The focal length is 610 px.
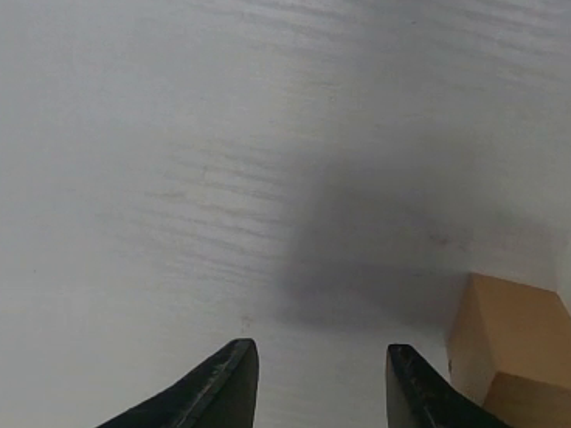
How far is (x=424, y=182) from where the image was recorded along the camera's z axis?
0.505 ft

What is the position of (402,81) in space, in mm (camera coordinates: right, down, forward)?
(28, -31, 148)

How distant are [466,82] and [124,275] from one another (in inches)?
4.19

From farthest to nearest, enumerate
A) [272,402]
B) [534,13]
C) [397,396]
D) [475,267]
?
[272,402]
[475,267]
[534,13]
[397,396]

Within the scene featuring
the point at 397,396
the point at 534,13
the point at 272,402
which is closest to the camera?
the point at 397,396

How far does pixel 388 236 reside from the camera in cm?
16.0

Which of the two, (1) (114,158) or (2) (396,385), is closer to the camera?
(2) (396,385)

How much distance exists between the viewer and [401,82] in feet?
0.484

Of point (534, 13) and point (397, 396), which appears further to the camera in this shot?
point (534, 13)

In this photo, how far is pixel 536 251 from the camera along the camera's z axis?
0.154m

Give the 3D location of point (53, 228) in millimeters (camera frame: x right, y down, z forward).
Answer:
(-65, 5, 177)

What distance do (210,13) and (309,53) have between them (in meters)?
0.025

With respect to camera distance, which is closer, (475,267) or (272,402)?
(475,267)

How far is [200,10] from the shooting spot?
151mm

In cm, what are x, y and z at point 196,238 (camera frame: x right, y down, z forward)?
(-2.4, 0.7, 17.0)

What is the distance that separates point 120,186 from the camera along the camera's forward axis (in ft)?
0.555

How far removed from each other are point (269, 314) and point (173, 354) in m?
0.034

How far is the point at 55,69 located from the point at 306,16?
0.213ft

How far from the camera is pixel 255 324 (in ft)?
0.575

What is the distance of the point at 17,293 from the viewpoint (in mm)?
186

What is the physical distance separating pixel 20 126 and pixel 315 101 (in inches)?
3.08

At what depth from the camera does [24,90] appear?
0.543 ft

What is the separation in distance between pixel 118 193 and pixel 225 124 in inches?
1.42
